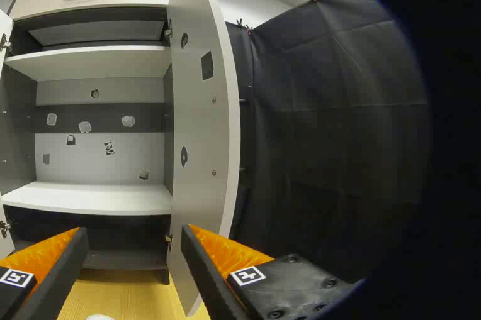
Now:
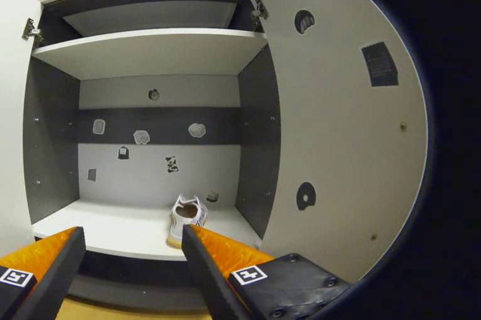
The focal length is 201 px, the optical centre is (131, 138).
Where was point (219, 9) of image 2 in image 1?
[150, 26]
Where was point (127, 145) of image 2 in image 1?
[73, 134]
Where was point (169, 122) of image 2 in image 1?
[107, 115]
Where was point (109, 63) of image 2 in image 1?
[61, 69]
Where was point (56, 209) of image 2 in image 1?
[19, 186]
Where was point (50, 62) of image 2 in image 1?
[16, 68]
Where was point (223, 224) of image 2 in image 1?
[153, 196]
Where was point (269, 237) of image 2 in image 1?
[177, 194]
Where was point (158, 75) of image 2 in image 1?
[100, 78]
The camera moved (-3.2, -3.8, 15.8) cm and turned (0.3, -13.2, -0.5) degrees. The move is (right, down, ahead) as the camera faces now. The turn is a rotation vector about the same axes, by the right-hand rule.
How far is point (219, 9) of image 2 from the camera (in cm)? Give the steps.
Match in image 1: (150, 26)
Lens distortion: too large to triangulate
Estimated depth ≈ 38.5 cm
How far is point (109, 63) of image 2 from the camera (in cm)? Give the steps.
Match in image 1: (61, 69)
Lens distortion: too large to triangulate
Estimated depth ≈ 47.8 cm
